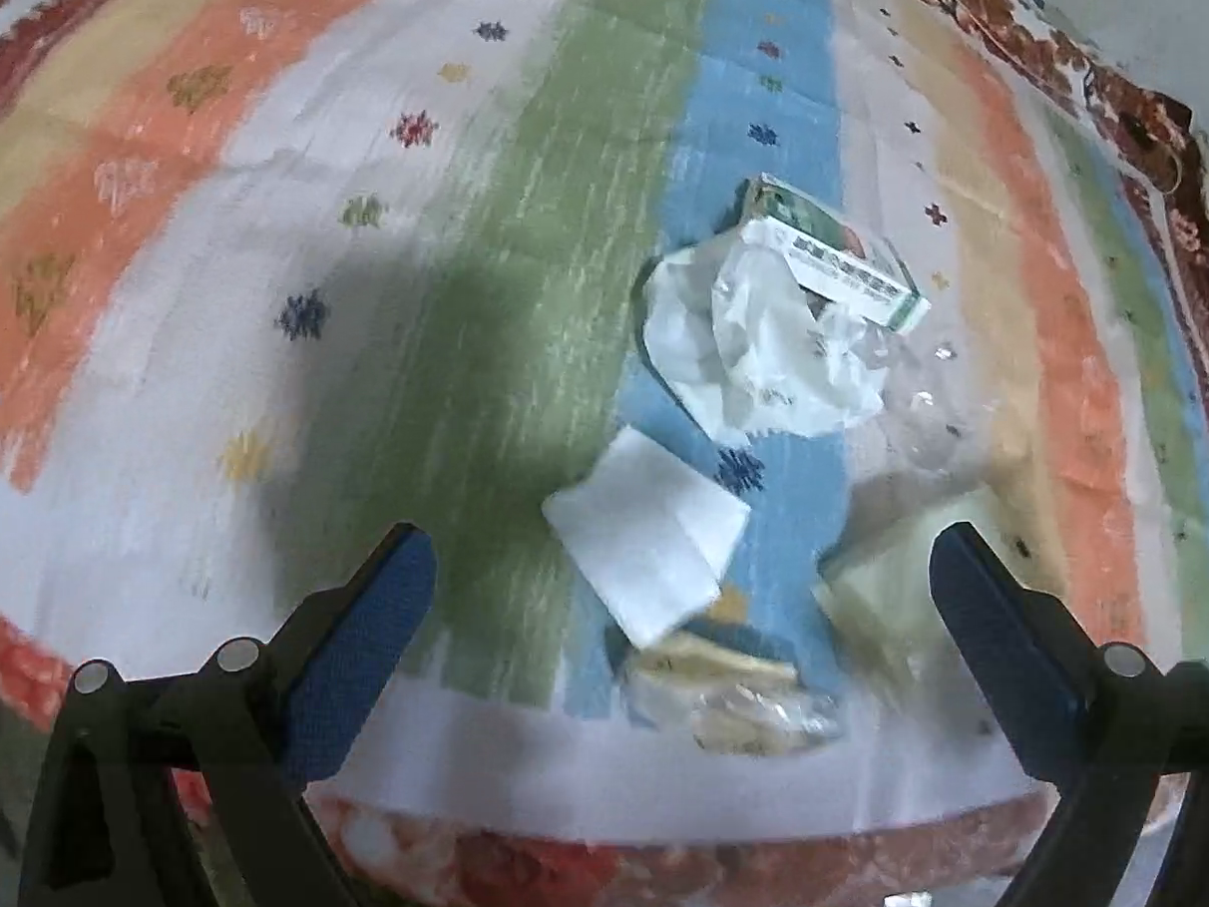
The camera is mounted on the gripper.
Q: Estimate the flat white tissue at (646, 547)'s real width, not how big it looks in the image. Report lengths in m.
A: 0.068 m.
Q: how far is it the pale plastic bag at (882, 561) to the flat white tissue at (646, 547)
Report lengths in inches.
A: 3.8 in.
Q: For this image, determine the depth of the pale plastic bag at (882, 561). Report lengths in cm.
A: 23.4 cm.
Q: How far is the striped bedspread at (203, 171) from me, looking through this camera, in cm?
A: 21.0 cm.
